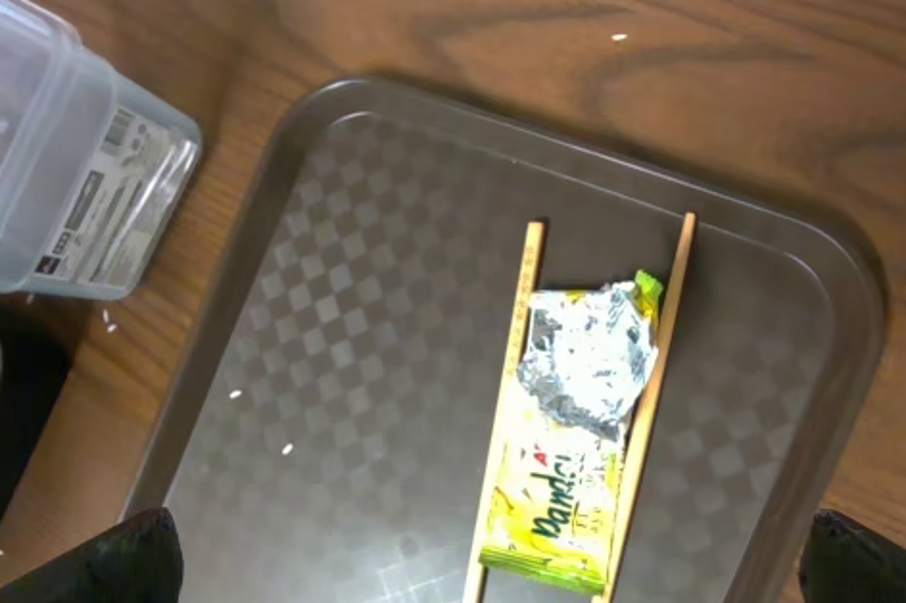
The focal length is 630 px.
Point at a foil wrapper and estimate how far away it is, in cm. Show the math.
Location: (588, 360)
Edges: (577, 425), (600, 290)
Span in pixels = √((600 − 577)² + (425 − 290)²) = 137 px
True span ≈ 5.9 cm
Depth = focal length × true span / span in pixels = 630 × 5.9 / 137 = 27.1 cm
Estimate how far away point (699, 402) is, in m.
0.273
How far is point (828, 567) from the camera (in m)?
0.082
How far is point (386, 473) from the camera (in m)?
0.305
